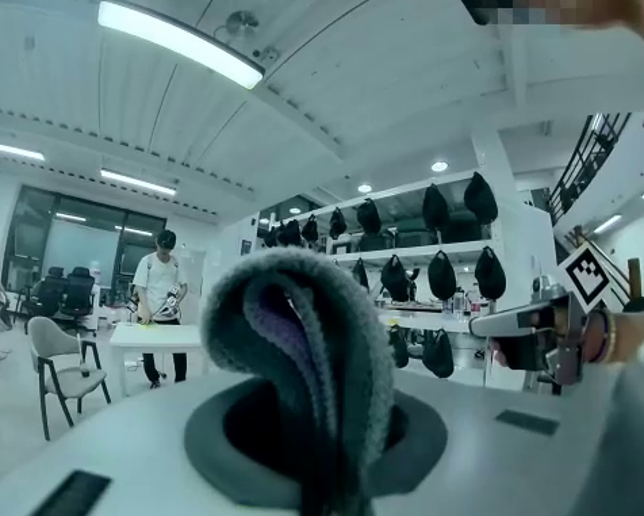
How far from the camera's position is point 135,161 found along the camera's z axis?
2.06 metres

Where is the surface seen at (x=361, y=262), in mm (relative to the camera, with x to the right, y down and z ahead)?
(273, 28, 1382)

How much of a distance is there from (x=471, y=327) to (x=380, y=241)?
136.1 centimetres

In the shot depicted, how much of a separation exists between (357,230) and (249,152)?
1.78 metres

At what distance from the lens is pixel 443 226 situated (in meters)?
1.10

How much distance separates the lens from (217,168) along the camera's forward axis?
2783 millimetres

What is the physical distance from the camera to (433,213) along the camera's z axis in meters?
1.08

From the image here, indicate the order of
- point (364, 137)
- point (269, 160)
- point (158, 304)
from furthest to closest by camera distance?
1. point (269, 160)
2. point (364, 137)
3. point (158, 304)

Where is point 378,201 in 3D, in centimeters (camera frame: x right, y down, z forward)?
(42.2, -42.3, 147.4)

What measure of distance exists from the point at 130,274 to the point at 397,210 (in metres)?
5.17

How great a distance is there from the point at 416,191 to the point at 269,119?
5.602 ft

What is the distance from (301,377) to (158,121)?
9.606 feet

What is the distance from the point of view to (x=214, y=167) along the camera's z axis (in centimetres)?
272.6

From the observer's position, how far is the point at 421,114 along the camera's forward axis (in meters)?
1.76

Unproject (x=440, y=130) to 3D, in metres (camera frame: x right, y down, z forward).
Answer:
(1.211, -1.270, 1.713)

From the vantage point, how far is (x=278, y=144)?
231.5 cm

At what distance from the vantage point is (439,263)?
1.02 m

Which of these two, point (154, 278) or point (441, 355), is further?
point (154, 278)

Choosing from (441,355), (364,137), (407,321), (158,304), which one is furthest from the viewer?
(364,137)

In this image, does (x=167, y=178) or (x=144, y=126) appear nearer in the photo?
(x=144, y=126)

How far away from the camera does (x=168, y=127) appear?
1.79m

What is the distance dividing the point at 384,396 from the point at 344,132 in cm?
252.7

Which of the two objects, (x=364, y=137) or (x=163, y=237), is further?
(x=364, y=137)
